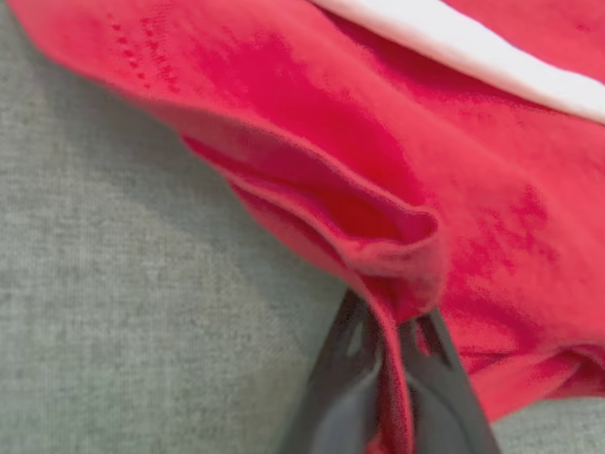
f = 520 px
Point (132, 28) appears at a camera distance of 0.107 m.
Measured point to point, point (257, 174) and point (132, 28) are 0.037 m apart.
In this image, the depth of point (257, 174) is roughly 0.109 m.
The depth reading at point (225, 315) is 0.107 m.
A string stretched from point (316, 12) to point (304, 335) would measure 0.075 m.
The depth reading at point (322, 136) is 0.109 m.
